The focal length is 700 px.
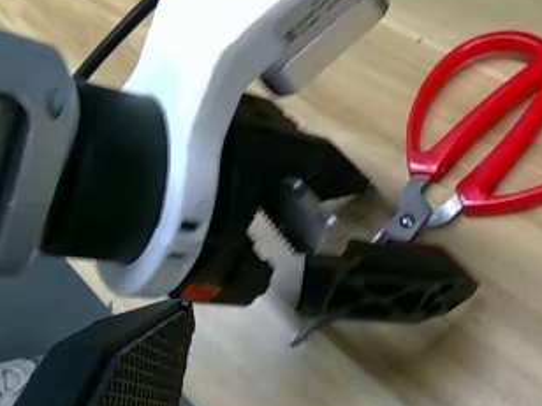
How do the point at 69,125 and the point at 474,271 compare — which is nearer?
the point at 69,125

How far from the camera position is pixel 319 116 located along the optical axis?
0.338m

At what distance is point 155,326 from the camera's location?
0.298ft

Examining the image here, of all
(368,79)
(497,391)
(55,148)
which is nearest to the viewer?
(55,148)

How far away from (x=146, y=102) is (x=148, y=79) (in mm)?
14

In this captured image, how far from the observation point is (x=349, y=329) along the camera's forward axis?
0.270 m

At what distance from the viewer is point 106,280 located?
20.7 centimetres

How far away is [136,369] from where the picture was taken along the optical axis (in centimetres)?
8.0

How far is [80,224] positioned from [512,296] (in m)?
0.155

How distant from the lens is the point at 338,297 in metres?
0.217

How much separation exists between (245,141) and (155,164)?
2.8 cm

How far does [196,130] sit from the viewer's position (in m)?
0.184

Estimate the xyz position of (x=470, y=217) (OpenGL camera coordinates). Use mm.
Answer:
(82, -5, -276)

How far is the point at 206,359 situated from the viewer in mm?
289

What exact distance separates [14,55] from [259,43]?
5.8 cm

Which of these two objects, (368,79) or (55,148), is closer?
(55,148)

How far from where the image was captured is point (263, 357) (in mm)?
279

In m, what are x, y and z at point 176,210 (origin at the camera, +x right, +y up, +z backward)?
(-0.024, -0.002, -0.187)

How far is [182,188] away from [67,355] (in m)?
0.110

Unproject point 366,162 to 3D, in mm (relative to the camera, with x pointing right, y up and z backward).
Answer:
(44, 18, -312)

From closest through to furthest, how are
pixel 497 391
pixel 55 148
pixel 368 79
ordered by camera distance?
pixel 55 148 < pixel 497 391 < pixel 368 79

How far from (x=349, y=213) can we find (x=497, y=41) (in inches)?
4.17
